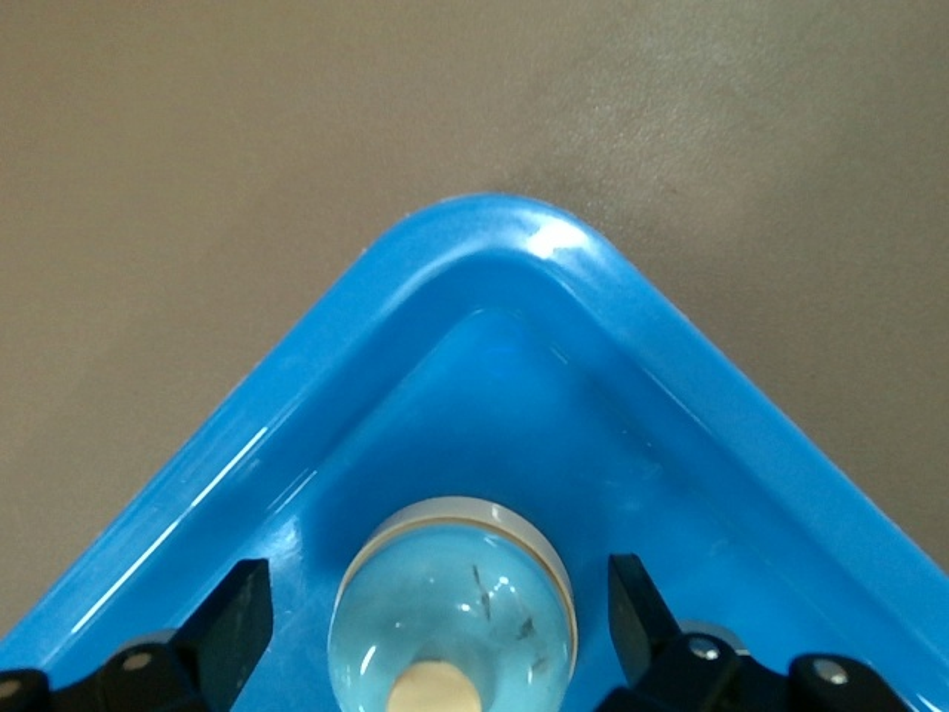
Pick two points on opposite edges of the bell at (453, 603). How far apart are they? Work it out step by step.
True span ≈ 5.9 cm
Opposite edges: (334, 603), (573, 603)
Apparent span = 573 - 334 = 239 px
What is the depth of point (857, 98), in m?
0.149
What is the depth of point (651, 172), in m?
0.153
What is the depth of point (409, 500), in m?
0.159
